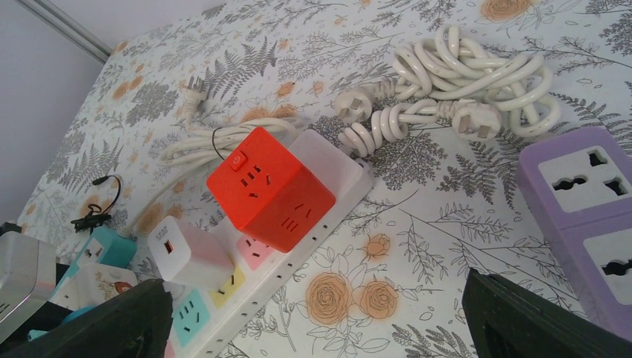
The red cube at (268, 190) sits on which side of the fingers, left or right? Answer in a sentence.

The red cube at (268, 190) is positioned to the gripper's left.

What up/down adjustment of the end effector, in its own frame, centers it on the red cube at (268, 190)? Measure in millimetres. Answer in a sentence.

The up/down offset of the red cube at (268, 190) from the tool axis, in the gripper's own frame, is 21 millimetres down.

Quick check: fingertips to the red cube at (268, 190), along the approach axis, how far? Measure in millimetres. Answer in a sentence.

The axial distance from the jaws to the red cube at (268, 190) is 109 millimetres.

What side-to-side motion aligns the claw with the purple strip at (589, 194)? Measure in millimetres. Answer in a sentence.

The lateral offset of the purple strip at (589, 194) from the gripper fingertips is 148 millimetres right.

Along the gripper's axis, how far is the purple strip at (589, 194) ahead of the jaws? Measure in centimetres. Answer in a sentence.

The forward offset of the purple strip at (589, 194) from the gripper's fingertips along the approach axis is 8.9 centimetres.

